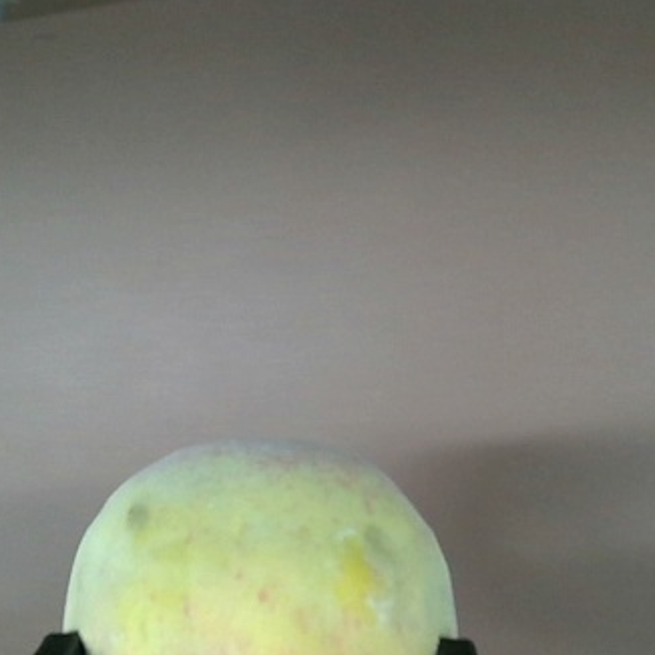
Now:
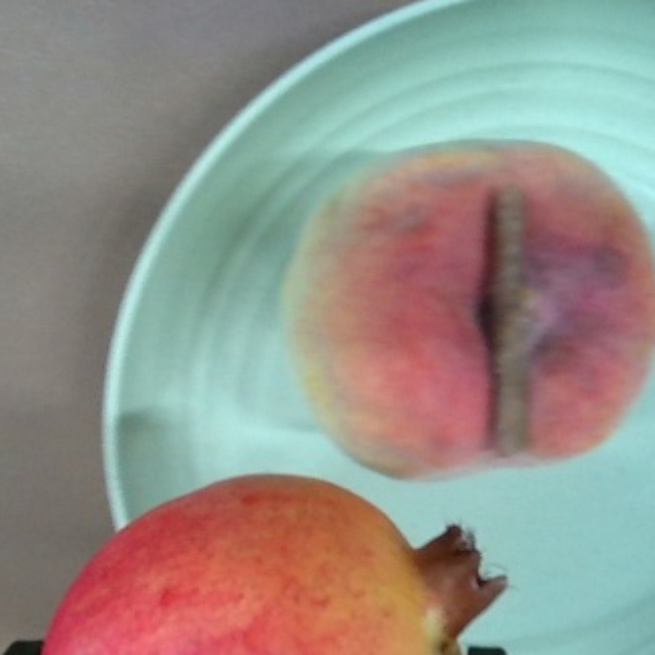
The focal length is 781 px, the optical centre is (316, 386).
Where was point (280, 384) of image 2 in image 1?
out of view
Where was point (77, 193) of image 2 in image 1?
out of view
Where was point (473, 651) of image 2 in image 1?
on the gripper
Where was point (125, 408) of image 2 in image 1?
out of view
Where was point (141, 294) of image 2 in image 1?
out of view
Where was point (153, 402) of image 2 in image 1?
out of view
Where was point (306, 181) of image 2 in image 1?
out of view
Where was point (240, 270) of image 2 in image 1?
out of view
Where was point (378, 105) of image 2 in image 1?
out of view
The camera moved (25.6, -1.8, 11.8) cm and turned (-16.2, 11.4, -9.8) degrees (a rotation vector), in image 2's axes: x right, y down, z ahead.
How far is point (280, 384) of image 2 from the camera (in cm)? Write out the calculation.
Same point in image 1: out of view, so can't triangulate
Depth by eye ≈ 21.5 cm
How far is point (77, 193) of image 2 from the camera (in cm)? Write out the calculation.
Same point in image 1: out of view, so can't triangulate
Depth by eye ≈ 20.5 cm
